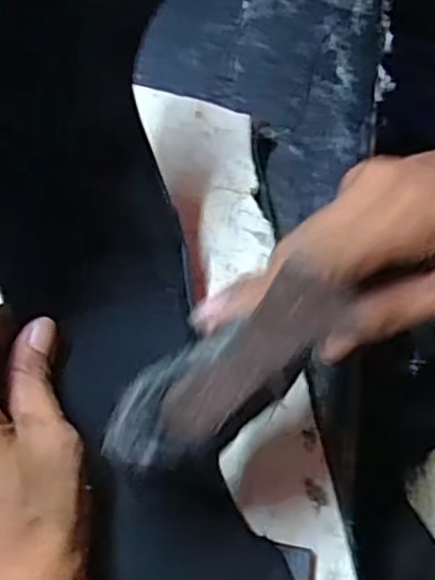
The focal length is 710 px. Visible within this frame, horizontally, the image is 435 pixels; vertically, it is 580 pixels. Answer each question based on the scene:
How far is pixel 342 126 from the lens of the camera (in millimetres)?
386

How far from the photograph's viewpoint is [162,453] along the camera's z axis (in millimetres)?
215

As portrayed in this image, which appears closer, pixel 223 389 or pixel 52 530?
pixel 223 389

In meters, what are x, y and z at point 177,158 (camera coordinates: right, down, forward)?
(-0.020, -0.066, 0.353)

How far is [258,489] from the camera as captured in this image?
291 millimetres

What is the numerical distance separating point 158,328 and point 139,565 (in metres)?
0.095

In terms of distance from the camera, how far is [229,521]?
0.277 m

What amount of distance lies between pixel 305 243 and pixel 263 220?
0.078 m

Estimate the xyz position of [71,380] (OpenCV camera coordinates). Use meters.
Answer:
(-0.061, 0.038, 0.289)

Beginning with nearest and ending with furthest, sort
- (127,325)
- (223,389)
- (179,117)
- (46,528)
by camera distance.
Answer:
(223,389) → (46,528) → (127,325) → (179,117)

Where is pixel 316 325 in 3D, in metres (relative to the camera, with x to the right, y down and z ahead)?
(0.027, 0.010, 0.195)

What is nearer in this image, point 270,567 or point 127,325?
point 270,567

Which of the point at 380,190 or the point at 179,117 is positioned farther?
the point at 179,117

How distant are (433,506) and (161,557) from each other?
5.64 inches

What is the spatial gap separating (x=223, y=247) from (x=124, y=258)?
0.189ft

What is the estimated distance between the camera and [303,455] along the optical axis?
295 mm

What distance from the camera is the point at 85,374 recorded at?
29.1 cm

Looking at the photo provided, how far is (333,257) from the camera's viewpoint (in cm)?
24.9

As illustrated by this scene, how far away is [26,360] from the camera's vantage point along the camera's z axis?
273mm

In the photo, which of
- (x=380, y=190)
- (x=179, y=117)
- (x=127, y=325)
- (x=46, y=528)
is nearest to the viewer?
(x=46, y=528)

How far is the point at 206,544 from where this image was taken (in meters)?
0.272

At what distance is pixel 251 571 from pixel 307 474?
0.150 ft

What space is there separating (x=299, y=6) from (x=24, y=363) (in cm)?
27.3
